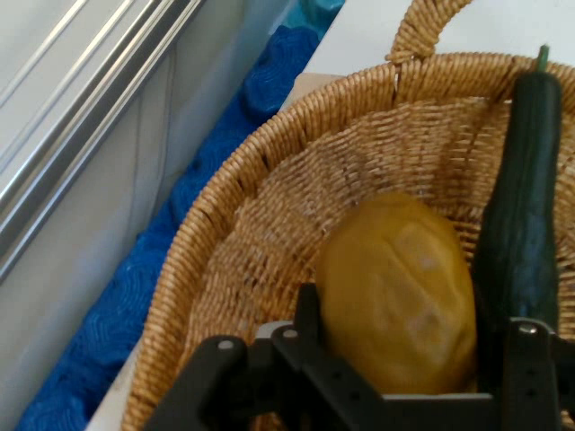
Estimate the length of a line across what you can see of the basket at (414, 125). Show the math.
Physical size ≈ 21.2 cm
Edges: (132, 383), (528, 58)
Size in pixels = √((528 - 132)² + (383 - 58)²) = 512 px
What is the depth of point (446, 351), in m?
0.142
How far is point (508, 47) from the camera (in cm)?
35.8
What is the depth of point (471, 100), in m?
0.257
